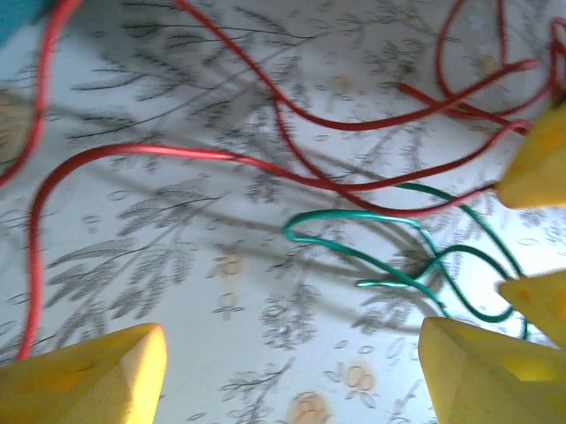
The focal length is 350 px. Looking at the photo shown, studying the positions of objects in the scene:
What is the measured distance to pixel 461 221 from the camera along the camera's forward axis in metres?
0.172

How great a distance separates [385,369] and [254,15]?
168 millimetres

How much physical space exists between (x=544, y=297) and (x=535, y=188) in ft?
0.154

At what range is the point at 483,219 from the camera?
175 mm

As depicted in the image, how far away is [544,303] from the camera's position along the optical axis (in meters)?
0.098

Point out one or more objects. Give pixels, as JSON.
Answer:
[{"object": "red cable", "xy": [159, 148]}, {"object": "green cable", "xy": [354, 215]}]

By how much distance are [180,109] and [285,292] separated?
8.6 centimetres

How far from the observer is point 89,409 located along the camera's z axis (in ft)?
0.202

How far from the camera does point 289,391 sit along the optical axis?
0.455 feet

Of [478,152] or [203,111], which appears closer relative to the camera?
[203,111]

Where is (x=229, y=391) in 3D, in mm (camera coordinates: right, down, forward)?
(-22, 69, 132)

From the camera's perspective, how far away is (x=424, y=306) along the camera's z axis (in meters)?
0.160

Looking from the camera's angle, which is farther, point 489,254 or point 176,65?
point 489,254

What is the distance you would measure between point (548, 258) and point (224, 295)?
17.4 cm

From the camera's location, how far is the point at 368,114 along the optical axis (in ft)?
0.537

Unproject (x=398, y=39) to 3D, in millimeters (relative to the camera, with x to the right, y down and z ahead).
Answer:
(57, -88, 174)

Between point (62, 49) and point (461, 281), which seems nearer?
point (62, 49)

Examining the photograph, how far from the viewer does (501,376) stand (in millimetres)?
62
